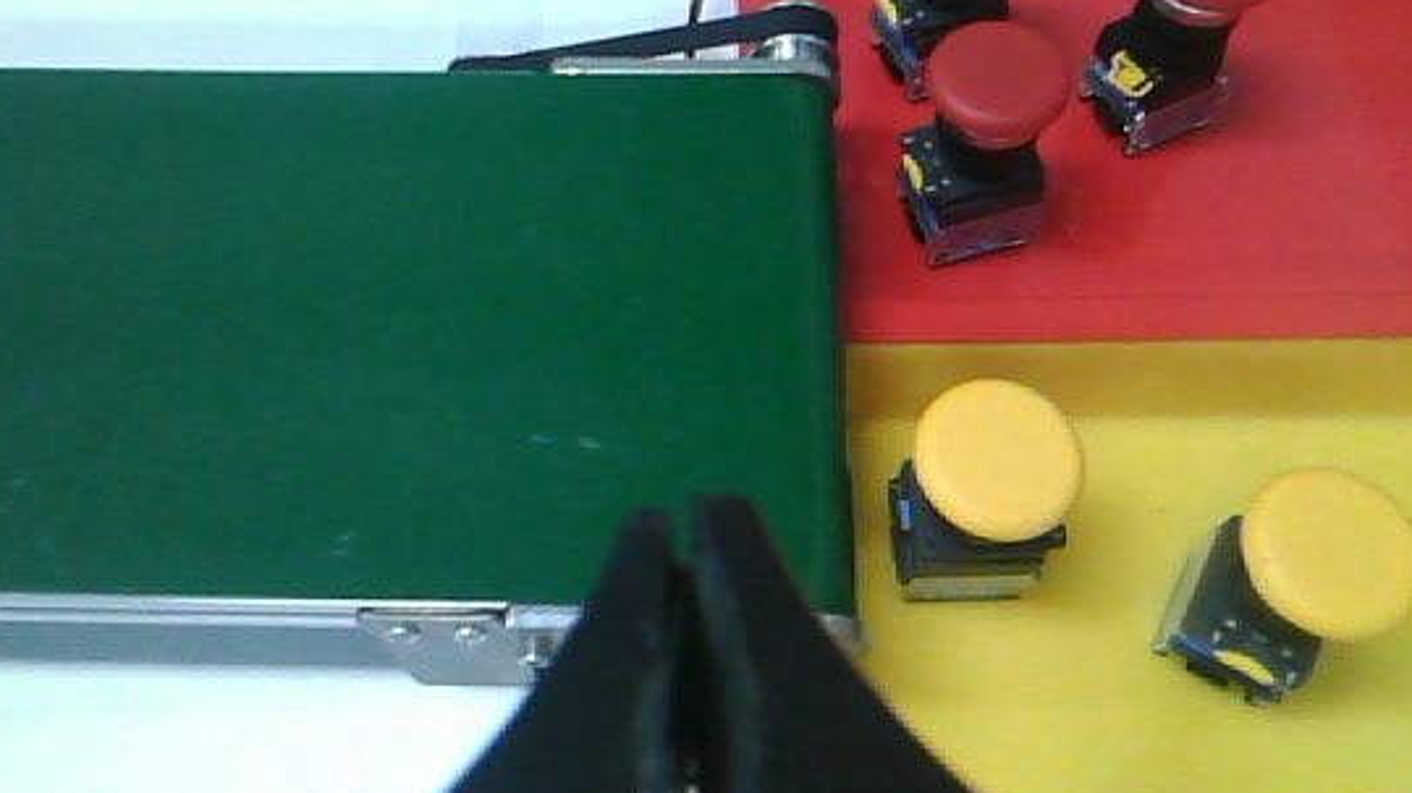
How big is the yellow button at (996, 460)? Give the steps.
Real span ~ 3.7 cm
Edges: (912, 460), (1080, 460)
Span in the image = 1080 - 912 = 168 px
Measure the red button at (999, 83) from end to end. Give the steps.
Real span ~ 3.6 cm
Edges: (950, 34), (1042, 127)
Span in the image = sqrt((1042 - 950)**2 + (127 - 34)**2) = 131 px
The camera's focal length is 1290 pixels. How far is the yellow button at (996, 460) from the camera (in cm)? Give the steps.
Depth = focal length * real span / span in the image = 1290 * 3.7 / 168 = 28.4 cm
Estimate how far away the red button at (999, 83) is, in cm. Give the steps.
Depth = focal length * real span / span in the image = 1290 * 3.6 / 131 = 35.5 cm
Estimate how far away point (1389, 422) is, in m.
0.37
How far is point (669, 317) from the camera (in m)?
0.32
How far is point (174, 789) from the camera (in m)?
0.34
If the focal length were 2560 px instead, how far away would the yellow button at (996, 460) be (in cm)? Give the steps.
Depth = focal length * real span / span in the image = 2560 * 3.7 / 168 = 56.4 cm
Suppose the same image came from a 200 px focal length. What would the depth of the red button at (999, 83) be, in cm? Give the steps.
Depth = focal length * real span / span in the image = 200 * 3.6 / 131 = 5.5 cm
